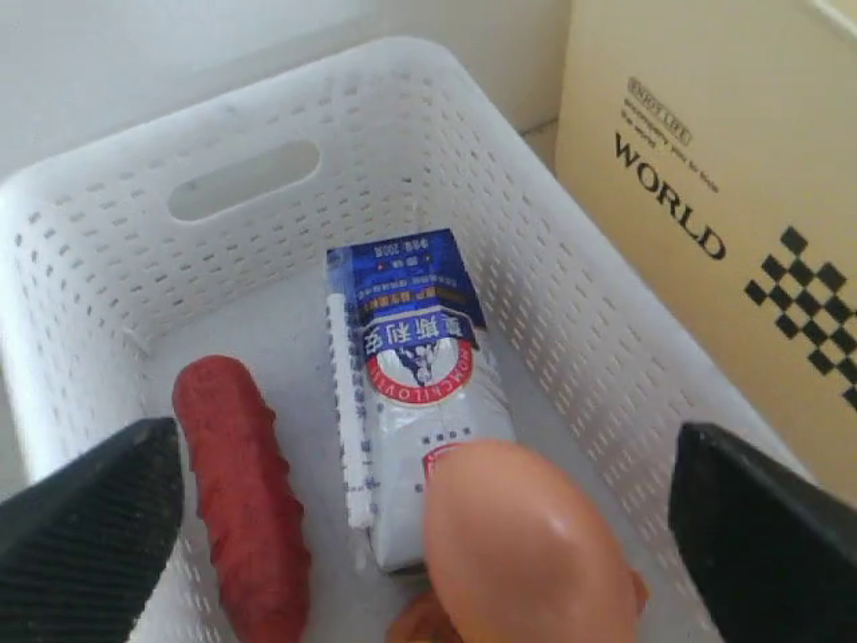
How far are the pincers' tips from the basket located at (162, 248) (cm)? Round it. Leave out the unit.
15
